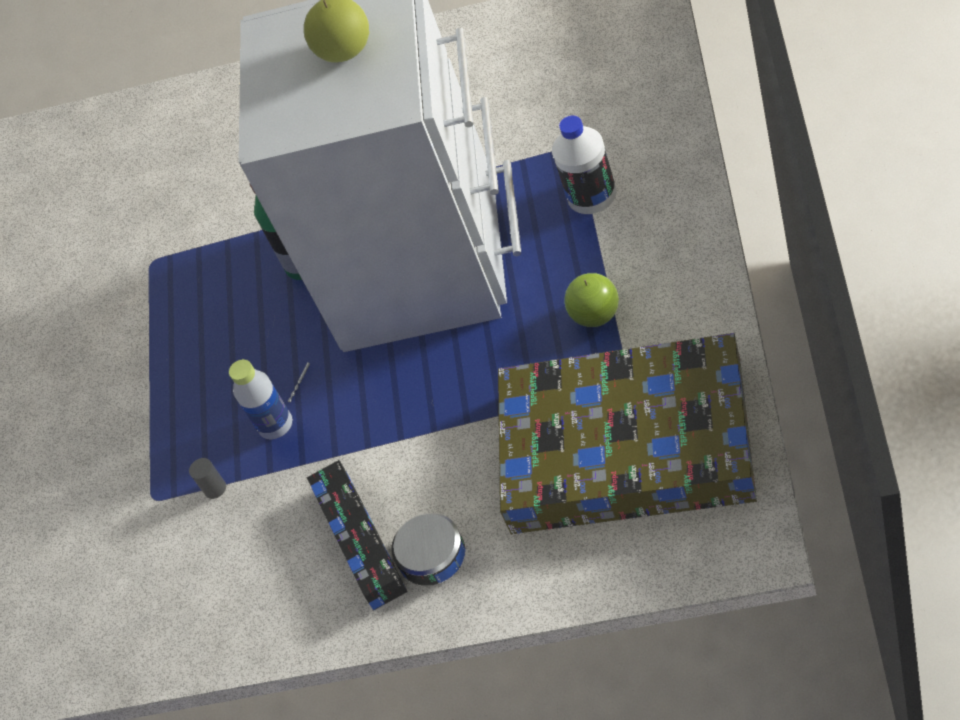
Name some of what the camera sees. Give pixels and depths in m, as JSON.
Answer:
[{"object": "box", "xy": [624, 435], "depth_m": 2.015}]

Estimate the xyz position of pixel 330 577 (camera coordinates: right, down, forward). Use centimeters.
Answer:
(-18.2, 26.6, 207.2)

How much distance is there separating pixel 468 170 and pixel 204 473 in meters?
0.508

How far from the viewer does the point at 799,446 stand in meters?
2.944

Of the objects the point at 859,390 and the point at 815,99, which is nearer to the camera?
the point at 859,390

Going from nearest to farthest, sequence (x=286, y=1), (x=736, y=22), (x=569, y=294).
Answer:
1. (x=569, y=294)
2. (x=736, y=22)
3. (x=286, y=1)

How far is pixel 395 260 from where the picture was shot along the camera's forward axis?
212.7 centimetres

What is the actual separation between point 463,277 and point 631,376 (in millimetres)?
261

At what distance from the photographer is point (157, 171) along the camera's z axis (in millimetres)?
2565

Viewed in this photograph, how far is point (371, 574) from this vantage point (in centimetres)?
201.5

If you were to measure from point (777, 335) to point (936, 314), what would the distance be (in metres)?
0.282

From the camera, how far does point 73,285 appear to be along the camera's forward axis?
2.470m

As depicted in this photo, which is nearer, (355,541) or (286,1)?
(355,541)

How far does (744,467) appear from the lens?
1.949 m

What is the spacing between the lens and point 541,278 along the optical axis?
7.407 ft

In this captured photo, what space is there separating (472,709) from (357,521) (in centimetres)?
85.2

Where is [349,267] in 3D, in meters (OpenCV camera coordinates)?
(-0.164, -0.116, 2.132)

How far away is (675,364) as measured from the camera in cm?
205.5
